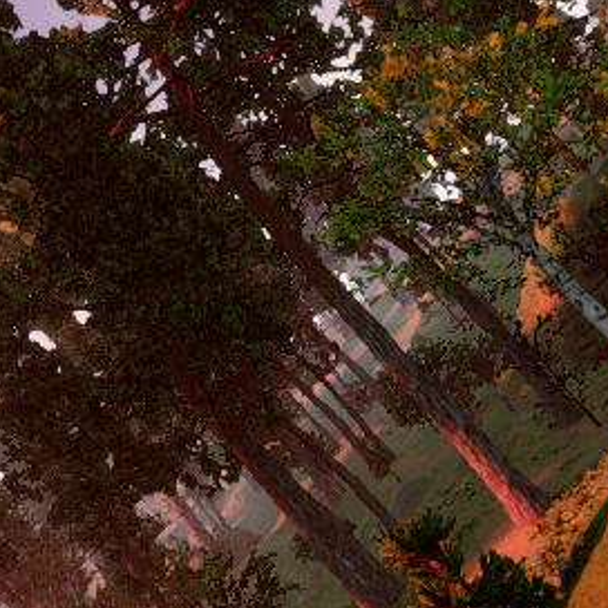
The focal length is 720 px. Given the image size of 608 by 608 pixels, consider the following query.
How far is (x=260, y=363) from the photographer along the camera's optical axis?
2654 centimetres

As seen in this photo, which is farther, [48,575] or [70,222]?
[48,575]

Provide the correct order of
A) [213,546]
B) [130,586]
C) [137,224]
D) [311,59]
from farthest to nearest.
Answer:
1. [213,546]
2. [311,59]
3. [130,586]
4. [137,224]

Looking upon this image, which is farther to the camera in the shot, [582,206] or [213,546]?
[213,546]

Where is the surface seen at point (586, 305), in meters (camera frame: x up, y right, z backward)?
(-0.32, 10.02, -27.99)

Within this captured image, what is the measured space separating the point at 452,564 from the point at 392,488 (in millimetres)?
34920

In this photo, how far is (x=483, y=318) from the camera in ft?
114

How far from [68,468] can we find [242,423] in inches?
385

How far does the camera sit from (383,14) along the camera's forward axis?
38.4 meters

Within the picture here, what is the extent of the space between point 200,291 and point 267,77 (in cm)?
1063

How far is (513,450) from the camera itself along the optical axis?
3641 cm

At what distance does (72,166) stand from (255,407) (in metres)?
33.5

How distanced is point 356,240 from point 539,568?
14975 millimetres

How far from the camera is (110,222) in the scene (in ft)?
87.3

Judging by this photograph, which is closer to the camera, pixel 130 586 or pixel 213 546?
pixel 130 586

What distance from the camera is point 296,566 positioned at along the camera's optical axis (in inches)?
1922

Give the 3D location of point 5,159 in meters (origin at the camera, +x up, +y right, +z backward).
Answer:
(5.95, -12.70, -29.94)

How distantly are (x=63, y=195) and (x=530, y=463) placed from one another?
2272 centimetres

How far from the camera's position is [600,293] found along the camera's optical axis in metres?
40.6

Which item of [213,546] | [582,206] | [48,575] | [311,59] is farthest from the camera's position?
[213,546]

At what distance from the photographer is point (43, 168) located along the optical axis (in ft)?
94.9

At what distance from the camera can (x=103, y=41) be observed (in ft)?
99.7

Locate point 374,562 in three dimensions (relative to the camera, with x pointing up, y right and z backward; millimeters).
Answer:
(-10980, 2875, -29524)
